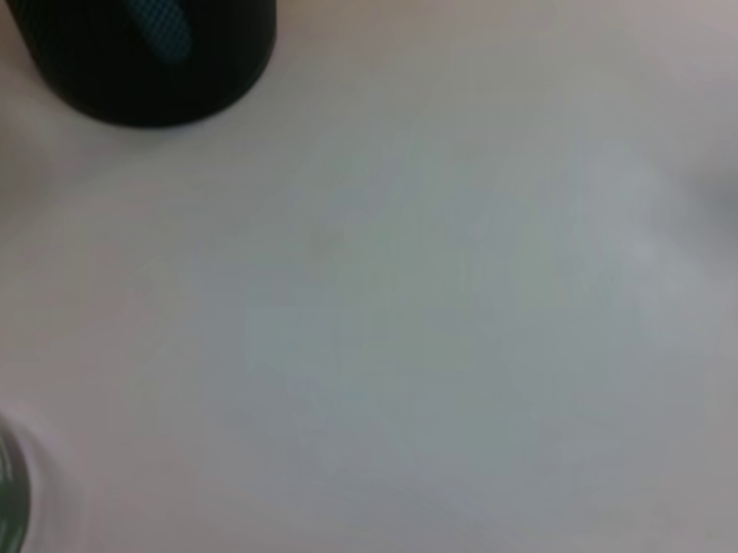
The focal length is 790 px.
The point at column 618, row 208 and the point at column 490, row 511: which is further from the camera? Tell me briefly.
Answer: The point at column 618, row 208 is more distant.
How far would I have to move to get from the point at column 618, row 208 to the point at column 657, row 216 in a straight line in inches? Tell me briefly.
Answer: Somewhere around 0.5 inches.
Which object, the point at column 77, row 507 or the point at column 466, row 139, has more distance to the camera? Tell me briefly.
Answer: The point at column 466, row 139.
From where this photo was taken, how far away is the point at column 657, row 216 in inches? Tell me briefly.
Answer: It's about 10.3 inches away.
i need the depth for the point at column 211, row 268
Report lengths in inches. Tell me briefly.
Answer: 9.4 inches from the camera.
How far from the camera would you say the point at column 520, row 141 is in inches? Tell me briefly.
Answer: That's 10.5 inches.
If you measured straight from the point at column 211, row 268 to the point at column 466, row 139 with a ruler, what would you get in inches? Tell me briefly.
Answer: About 3.7 inches.
